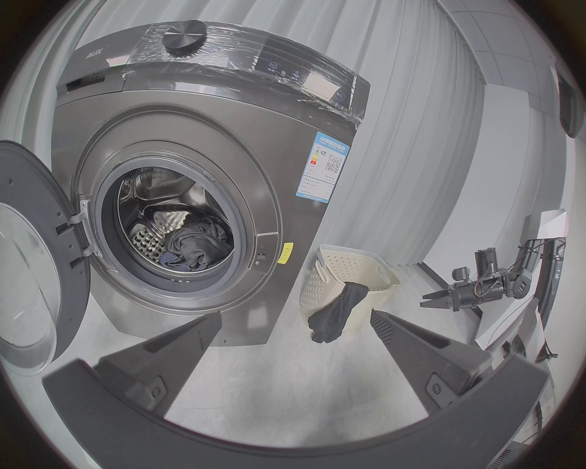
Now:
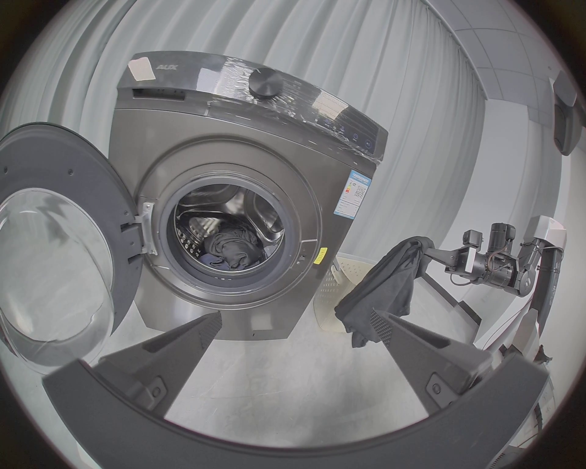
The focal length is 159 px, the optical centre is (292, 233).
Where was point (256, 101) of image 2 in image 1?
[173, 57]
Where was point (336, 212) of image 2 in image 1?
[299, 193]
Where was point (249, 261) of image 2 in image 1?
[208, 260]
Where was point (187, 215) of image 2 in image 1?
[151, 209]
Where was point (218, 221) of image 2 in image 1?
[182, 214]
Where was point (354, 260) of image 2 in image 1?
[347, 253]
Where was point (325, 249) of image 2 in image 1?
[290, 244]
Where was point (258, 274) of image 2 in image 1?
[215, 276]
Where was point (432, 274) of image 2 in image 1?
[430, 265]
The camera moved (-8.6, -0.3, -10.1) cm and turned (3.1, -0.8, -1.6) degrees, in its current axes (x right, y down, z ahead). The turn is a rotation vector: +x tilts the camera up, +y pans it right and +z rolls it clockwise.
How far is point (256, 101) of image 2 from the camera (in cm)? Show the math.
Same point in image 1: (173, 57)
Lens distortion: too large to triangulate
Depth by eye ≈ 21.6 cm
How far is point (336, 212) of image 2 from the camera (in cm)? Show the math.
Same point in image 1: (299, 193)
Lens distortion: small
Without the rotation = (299, 193) rotated by (-3.1, 0.8, 1.6) degrees = (302, 202)
Parallax in x = 302 - 336 = -34 px
Pixels from centre = 302 - 292 = 10 px
Depth = (focal length × move right - pixels from centre × move ahead) / parallax = (159 × (-8.6) - 10 × (-10.1)) / (-34) = (-1367.4 - (-101)) / (-34) = -1266.4 / (-34) = 37.2 cm
